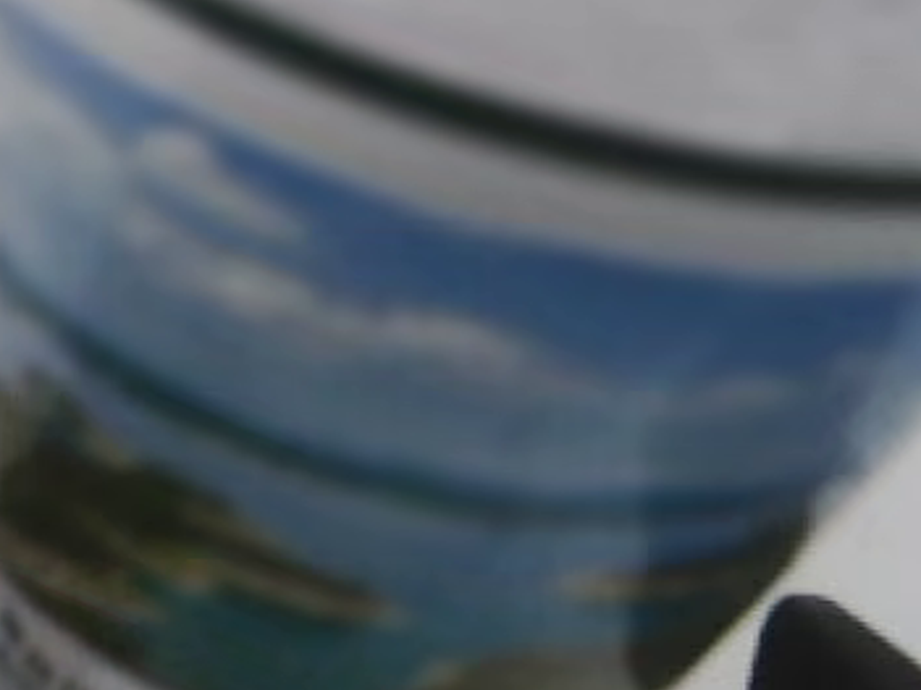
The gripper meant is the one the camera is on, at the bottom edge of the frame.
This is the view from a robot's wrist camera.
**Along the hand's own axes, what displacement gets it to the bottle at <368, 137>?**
Right 0.2 inches; up 1.1 inches; forward 4.1 inches.

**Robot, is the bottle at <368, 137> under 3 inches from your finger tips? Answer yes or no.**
No.

